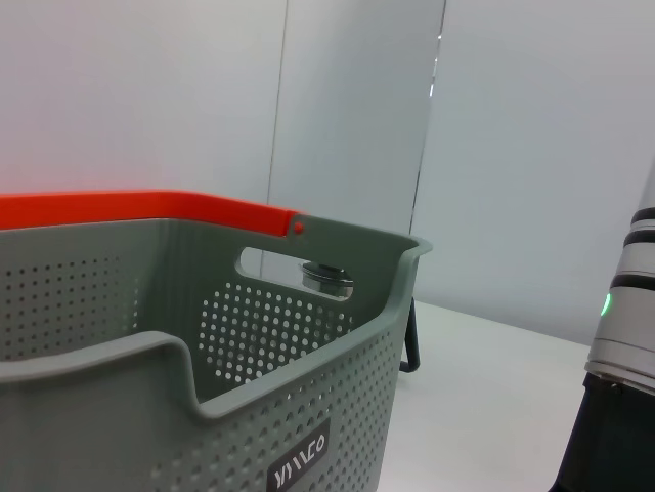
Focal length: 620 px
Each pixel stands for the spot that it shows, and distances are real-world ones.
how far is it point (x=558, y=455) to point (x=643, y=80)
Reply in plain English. They're about 21.9 in apart.
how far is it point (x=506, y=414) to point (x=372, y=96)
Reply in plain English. They're about 17.4 in apart.
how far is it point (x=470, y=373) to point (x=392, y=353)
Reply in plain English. They're about 13.6 in apart.
